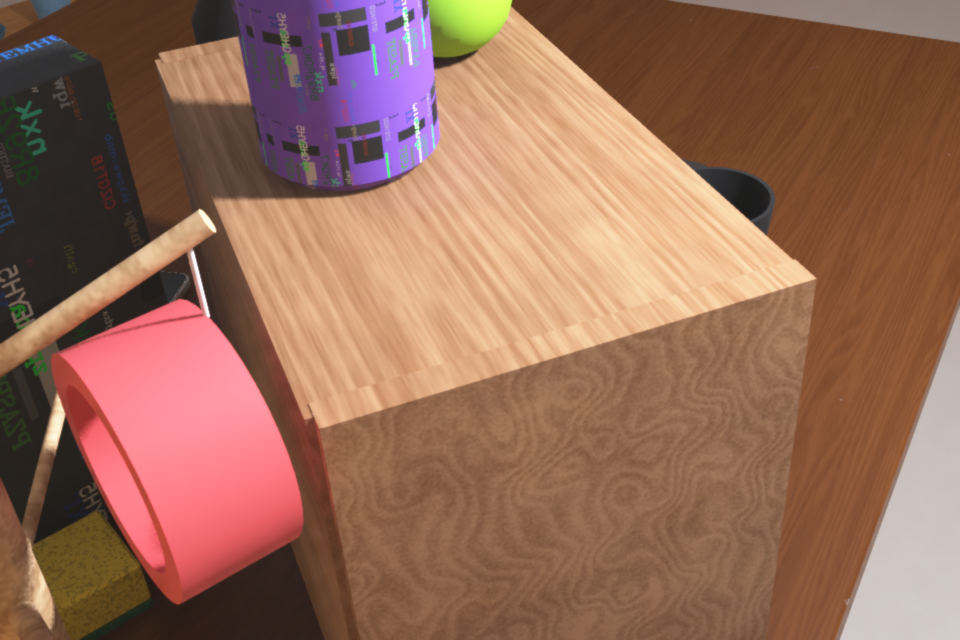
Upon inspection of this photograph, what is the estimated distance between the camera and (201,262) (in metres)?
0.951

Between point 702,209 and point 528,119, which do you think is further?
point 528,119

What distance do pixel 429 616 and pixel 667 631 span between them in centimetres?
13.6

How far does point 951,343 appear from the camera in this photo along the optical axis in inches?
73.24

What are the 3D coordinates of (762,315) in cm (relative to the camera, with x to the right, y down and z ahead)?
(11.2, -0.2, 46.8)

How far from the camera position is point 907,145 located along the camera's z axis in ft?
3.382

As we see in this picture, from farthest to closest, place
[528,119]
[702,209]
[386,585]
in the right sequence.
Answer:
[528,119] → [702,209] → [386,585]

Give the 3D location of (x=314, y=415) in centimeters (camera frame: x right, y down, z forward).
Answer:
(-5.9, 3.4, 42.0)

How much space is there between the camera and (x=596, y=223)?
510 millimetres

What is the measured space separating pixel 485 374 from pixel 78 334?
0.318 m

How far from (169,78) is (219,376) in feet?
1.013

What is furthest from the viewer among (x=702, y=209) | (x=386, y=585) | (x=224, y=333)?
(x=224, y=333)

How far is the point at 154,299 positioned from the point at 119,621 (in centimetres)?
18.3

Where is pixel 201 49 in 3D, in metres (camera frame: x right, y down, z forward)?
(-0.161, -0.156, 0.679)

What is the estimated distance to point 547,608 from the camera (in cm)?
52.2

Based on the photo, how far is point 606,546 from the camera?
0.513 metres

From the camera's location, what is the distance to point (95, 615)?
2.120 ft

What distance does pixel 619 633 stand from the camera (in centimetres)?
55.4

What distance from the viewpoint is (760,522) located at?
1.793ft

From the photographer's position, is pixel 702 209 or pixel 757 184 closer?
pixel 702 209

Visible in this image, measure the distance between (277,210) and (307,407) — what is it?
0.139 m

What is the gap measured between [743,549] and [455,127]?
24.8 centimetres
